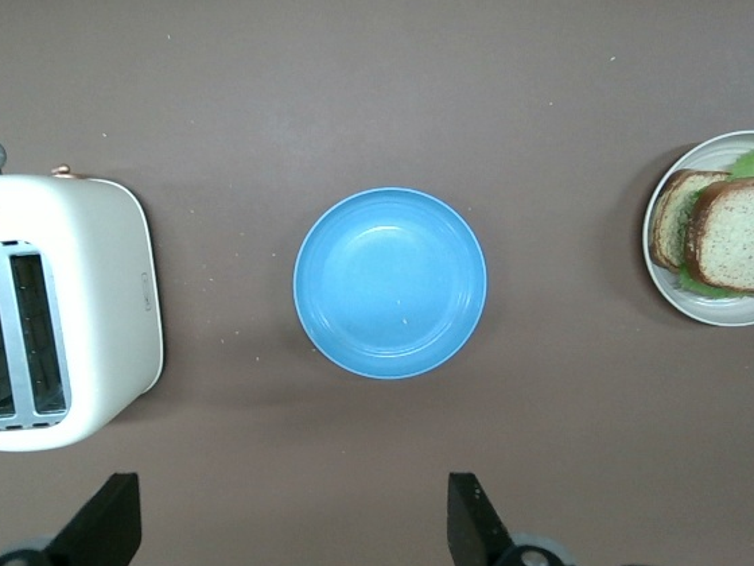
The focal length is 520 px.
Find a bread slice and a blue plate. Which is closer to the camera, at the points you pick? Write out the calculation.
Bread slice: pixel (721, 233), depth ≈ 47.8 cm
Blue plate: pixel (388, 267), depth ≈ 55.1 cm
Depths: 47.8 < 55.1
Answer: bread slice
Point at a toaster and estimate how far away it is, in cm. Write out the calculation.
Position in the image: (38, 279)
Edge pixels: (21, 174), (66, 444)
Span in the image = √((66 − 21)² + (444 − 174)²) = 274 px
Actual span ≈ 21.5 cm
Distance = focal length × actual span ÷ span in the image = 520 × 21.5 ÷ 274 = 40.8 cm
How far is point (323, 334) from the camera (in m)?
0.554
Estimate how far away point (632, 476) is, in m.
0.586
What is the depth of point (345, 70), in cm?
53.2
